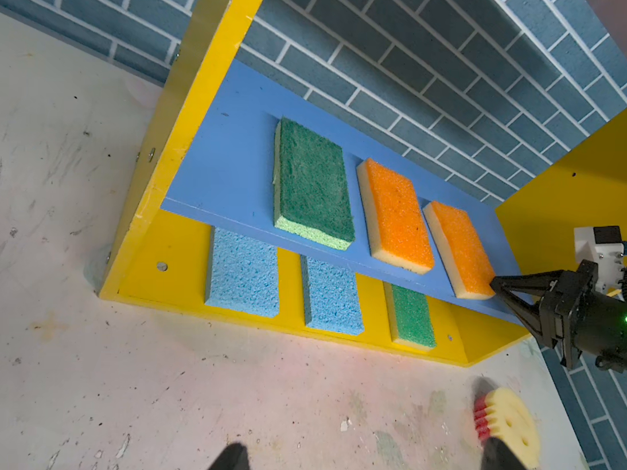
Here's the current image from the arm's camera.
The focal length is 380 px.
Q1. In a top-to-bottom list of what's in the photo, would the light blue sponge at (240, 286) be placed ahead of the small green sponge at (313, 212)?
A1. no

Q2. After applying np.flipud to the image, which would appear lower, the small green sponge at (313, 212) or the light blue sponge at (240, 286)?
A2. the small green sponge

